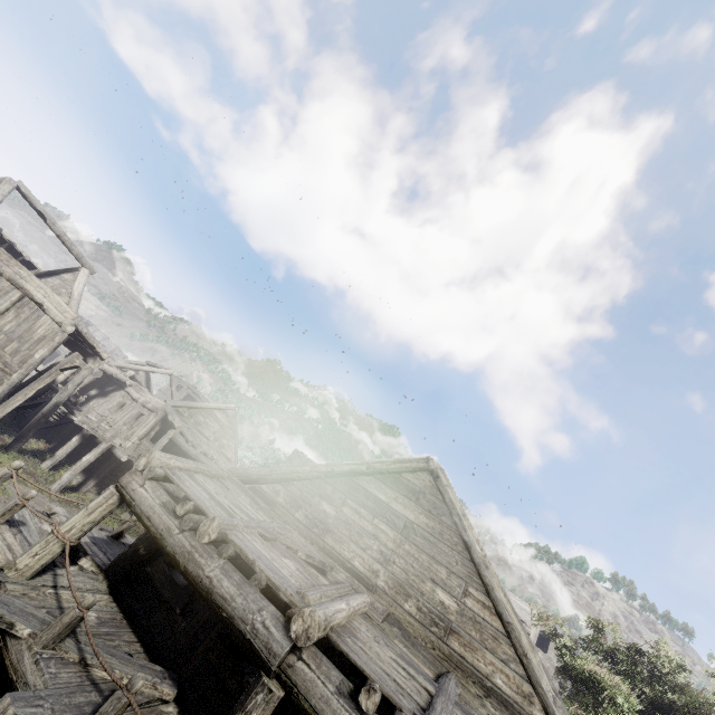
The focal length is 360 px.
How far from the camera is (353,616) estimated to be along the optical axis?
19.2ft

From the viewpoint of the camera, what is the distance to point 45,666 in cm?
489

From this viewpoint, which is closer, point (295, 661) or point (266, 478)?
point (295, 661)

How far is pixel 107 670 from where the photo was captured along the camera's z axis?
190 inches

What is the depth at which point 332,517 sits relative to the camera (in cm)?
811

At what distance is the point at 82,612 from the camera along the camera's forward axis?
5.38 m

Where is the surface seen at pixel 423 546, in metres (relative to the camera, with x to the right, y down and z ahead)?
(1.36, 3.88, 7.32)

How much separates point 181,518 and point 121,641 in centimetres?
240

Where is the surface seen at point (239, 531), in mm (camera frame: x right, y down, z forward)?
(-2093, 3085, 6348)

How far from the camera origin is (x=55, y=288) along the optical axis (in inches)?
746

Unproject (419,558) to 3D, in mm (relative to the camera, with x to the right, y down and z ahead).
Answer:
(1252, 4049, 7219)

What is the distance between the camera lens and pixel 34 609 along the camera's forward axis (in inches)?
217

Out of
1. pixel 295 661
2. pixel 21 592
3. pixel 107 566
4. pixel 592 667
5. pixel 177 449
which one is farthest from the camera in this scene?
pixel 177 449

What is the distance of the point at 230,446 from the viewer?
88.2 ft

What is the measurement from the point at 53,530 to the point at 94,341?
13969 mm

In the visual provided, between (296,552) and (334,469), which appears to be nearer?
(296,552)

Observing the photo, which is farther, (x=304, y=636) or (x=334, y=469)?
(x=334, y=469)

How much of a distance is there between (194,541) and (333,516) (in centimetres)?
314

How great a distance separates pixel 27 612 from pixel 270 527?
12.3 feet

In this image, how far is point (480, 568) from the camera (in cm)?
683

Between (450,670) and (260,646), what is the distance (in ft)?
11.5

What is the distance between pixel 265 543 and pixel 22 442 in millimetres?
16499

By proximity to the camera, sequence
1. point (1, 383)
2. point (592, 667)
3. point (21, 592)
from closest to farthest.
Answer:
point (21, 592), point (592, 667), point (1, 383)
